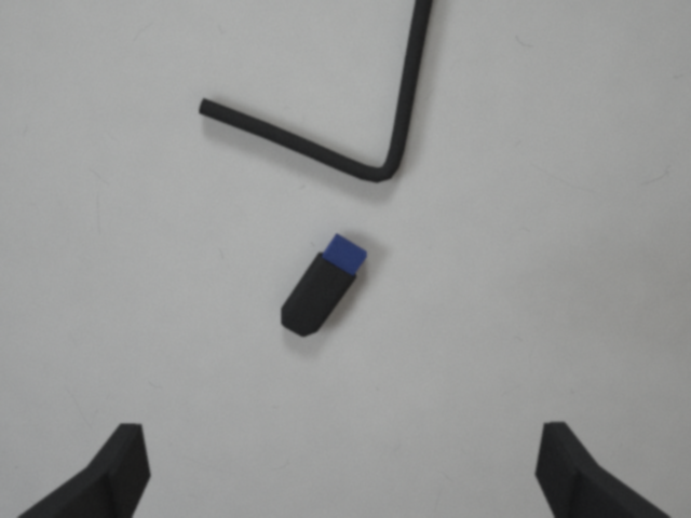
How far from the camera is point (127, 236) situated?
0.769 ft

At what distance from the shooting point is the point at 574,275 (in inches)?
9.30

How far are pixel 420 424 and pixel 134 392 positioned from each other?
0.15 m

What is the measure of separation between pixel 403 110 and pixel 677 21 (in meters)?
0.11

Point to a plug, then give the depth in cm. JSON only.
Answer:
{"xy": [322, 286], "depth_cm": 23.0}

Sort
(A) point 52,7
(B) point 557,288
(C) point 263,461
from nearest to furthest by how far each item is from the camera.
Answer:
(A) point 52,7
(B) point 557,288
(C) point 263,461

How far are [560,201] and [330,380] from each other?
0.14 m

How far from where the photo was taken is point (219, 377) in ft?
0.86

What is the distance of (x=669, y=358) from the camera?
0.826 feet

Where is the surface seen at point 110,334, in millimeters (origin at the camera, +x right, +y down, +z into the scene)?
(-116, 37, 255)

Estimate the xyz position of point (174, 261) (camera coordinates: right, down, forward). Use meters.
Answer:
(-0.079, 0.001, 0.239)

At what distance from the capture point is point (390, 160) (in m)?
0.21

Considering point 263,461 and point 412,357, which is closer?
point 412,357

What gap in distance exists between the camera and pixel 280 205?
22.7 cm

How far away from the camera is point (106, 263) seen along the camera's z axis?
240 mm

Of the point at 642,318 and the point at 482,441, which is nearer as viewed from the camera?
the point at 642,318

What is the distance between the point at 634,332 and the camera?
24.7 centimetres

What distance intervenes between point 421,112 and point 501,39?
40mm
